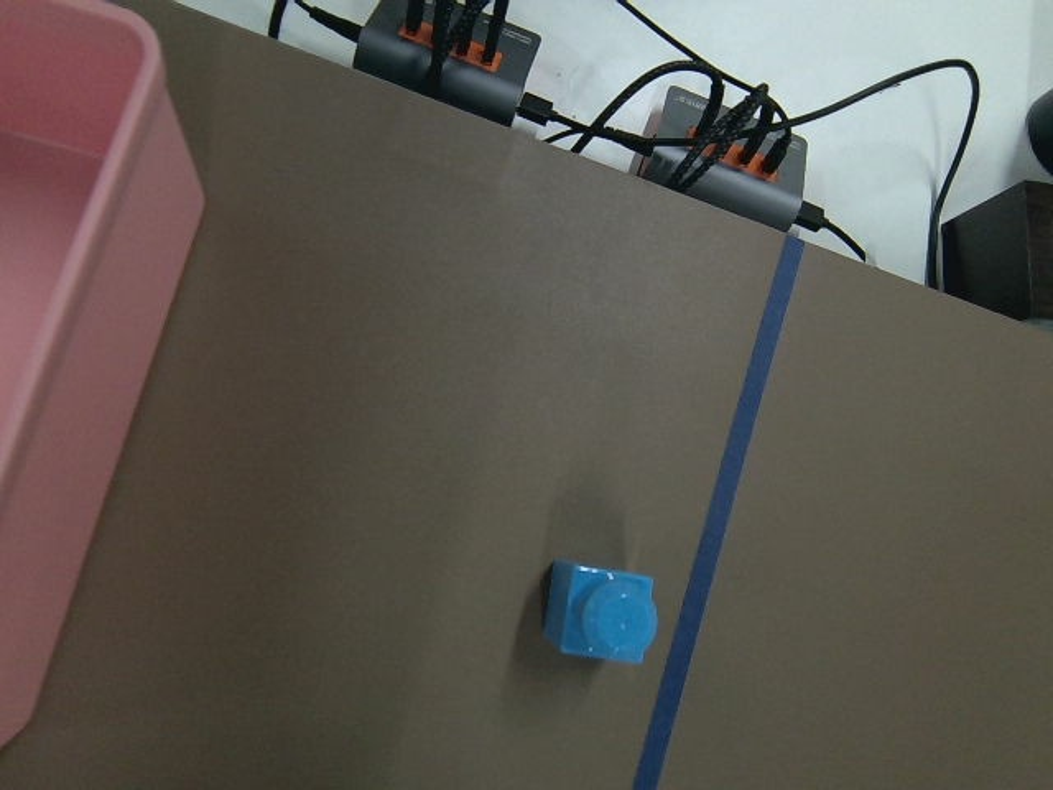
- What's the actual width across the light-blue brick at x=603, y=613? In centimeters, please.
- 3.2 cm
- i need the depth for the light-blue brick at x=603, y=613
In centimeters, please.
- 26.4 cm
